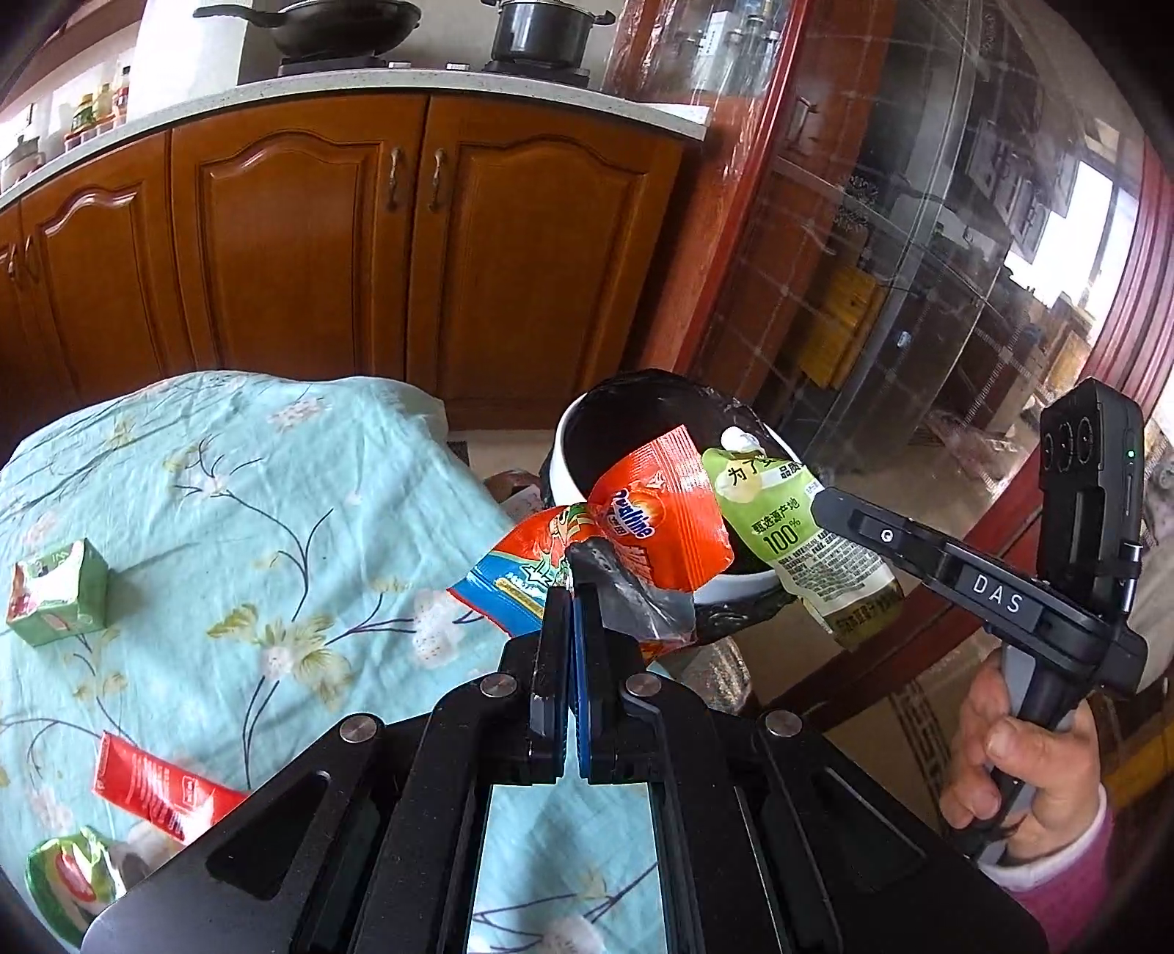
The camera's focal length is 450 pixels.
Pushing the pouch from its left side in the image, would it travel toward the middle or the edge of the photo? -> the edge
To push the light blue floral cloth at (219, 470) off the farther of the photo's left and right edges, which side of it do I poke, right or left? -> left
